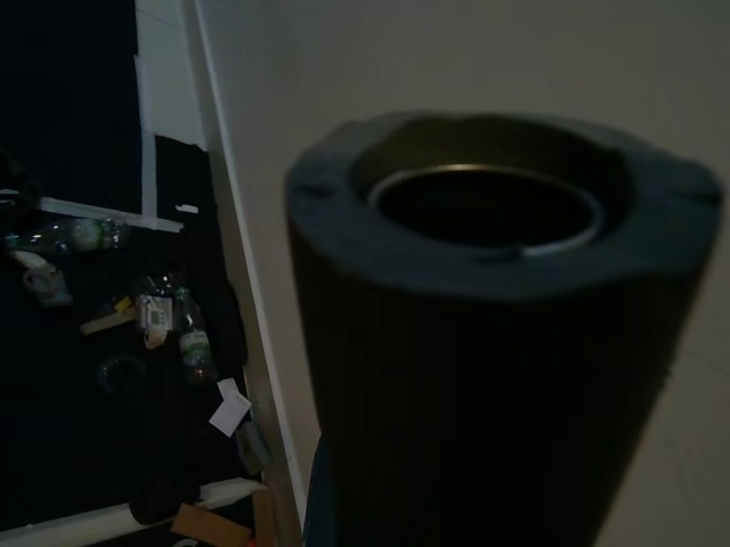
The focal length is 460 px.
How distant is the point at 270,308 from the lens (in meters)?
0.765

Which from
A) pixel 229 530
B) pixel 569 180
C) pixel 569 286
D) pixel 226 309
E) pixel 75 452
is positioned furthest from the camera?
pixel 226 309

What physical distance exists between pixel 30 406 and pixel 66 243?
0.229 meters

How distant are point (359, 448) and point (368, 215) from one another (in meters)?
0.038

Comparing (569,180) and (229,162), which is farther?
(229,162)

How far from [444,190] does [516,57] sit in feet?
1.518

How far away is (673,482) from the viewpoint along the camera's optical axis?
0.354 metres

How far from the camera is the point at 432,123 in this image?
92 millimetres

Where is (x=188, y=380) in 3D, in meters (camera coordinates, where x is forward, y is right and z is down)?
(0.708, -0.292, 0.169)

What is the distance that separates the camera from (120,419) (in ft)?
2.045

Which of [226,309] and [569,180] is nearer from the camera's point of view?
[569,180]

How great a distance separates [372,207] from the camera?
81 mm

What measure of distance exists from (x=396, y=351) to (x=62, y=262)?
29.21 inches

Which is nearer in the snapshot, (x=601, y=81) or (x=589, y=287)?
(x=589, y=287)

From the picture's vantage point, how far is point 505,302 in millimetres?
61

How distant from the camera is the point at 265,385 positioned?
746 millimetres

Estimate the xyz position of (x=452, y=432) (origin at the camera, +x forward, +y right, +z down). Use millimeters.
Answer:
(68, 11, 24)

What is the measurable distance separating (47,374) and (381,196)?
2.218 feet

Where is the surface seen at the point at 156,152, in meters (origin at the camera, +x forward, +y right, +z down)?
(0.854, -0.414, -0.227)

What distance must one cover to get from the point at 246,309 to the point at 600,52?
628 mm

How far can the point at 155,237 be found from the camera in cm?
77.3

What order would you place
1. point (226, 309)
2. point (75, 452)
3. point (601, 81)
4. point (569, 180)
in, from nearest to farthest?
1. point (569, 180)
2. point (601, 81)
3. point (75, 452)
4. point (226, 309)

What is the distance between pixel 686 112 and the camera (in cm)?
36.8
